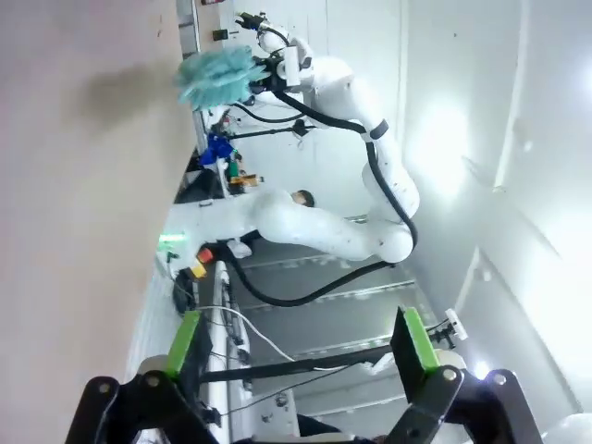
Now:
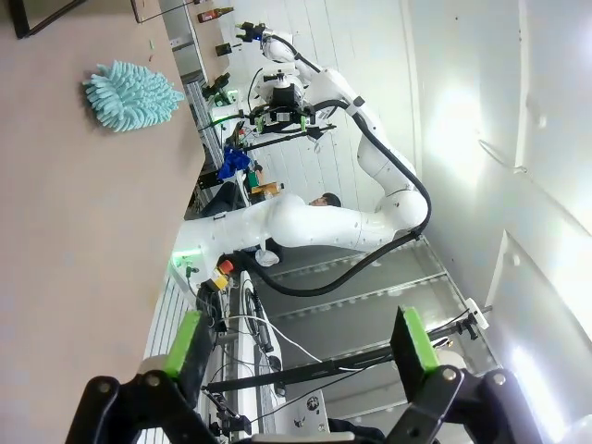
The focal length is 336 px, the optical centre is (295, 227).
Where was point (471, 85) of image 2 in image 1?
[460, 101]
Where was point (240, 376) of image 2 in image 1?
[211, 367]
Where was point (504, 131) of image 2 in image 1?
[488, 150]
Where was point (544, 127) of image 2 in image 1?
[528, 151]
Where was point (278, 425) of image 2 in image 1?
[245, 420]
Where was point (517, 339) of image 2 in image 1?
[481, 353]
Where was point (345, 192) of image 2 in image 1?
[322, 193]
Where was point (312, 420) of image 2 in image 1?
[280, 416]
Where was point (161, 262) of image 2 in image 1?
[152, 246]
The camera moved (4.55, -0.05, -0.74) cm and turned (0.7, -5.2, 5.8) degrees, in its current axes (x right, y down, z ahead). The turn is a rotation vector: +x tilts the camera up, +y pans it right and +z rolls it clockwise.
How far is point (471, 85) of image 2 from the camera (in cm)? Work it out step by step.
Match in image 1: (460, 101)
Lens distortion: too large to triangulate
Depth ≈ 249.8 cm
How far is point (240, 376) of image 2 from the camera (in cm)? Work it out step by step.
Match in image 1: (211, 367)
Lens distortion: too large to triangulate
Depth ≈ 93.6 cm
